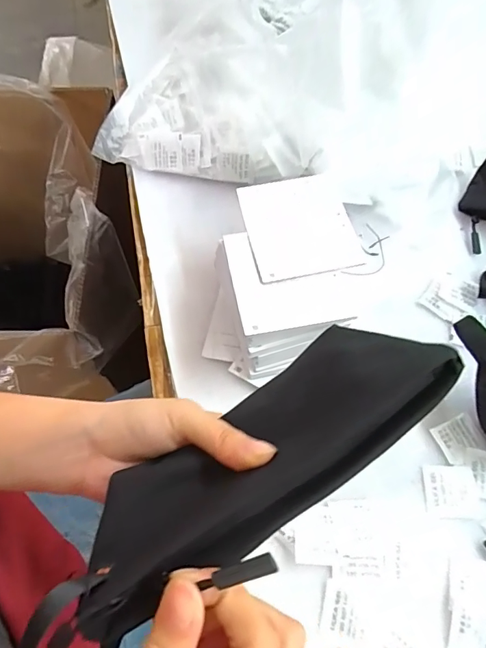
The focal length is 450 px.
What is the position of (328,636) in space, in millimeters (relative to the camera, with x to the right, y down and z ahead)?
(61, 223, 323)

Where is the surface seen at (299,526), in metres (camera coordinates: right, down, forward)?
(0.043, 0.156, 0.348)

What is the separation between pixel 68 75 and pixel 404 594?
1.29 metres

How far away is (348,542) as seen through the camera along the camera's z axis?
34.6 cm

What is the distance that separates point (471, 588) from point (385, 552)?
2.71 inches

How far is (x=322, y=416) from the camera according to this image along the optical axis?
0.21 meters

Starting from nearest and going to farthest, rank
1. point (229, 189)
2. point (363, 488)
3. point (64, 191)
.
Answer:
point (363, 488), point (229, 189), point (64, 191)

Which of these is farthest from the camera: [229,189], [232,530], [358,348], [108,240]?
[108,240]

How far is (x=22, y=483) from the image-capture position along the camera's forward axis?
264 mm

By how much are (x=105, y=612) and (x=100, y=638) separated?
0.01 meters

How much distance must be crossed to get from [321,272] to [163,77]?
34.4cm

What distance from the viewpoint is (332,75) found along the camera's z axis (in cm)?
44.2

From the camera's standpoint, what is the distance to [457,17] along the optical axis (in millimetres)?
731

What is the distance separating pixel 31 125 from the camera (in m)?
0.84

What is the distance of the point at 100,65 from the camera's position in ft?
3.90

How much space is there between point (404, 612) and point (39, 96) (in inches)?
36.83

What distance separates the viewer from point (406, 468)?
1.240ft

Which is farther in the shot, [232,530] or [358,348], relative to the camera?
[358,348]

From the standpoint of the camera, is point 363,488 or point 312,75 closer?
point 363,488

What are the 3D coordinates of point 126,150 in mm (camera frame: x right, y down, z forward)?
(-137, -203, 530)

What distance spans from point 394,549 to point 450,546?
0.152 feet

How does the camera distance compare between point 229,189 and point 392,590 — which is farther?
point 229,189

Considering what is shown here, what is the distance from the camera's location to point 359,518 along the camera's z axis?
0.36 meters
